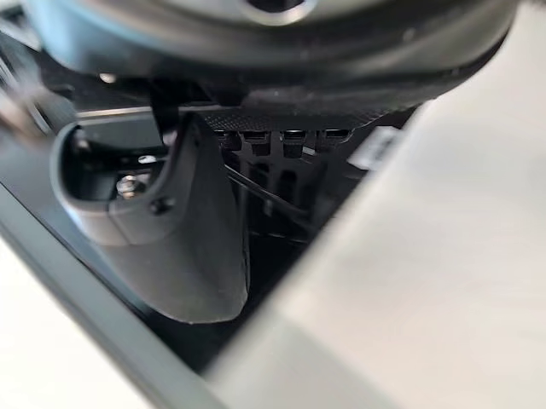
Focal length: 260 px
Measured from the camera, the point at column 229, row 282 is 2.9 inches away.
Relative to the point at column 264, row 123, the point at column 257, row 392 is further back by 2.5 inches.
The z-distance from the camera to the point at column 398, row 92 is 2.0 inches.
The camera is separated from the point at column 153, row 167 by 2.1 inches.
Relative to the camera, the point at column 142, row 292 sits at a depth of 2.5 inches.
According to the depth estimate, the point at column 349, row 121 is 2.7 inches from the camera.
